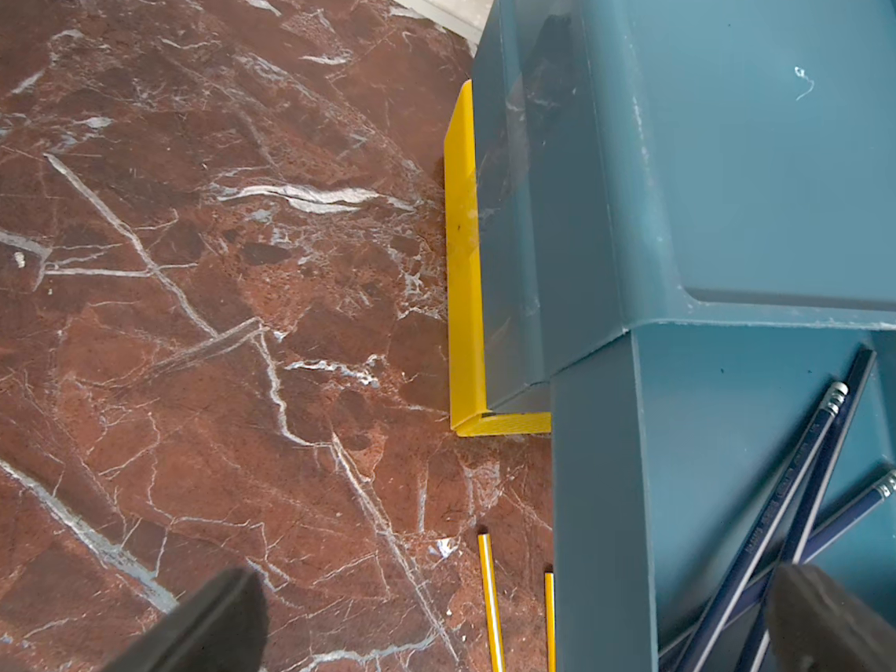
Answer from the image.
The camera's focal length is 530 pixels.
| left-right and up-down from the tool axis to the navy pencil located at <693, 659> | right by 6.3 centimeters / down by 10.3 centimeters |
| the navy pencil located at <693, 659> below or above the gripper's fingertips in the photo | below |
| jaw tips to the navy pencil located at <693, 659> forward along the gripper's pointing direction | 4.9 centimeters |
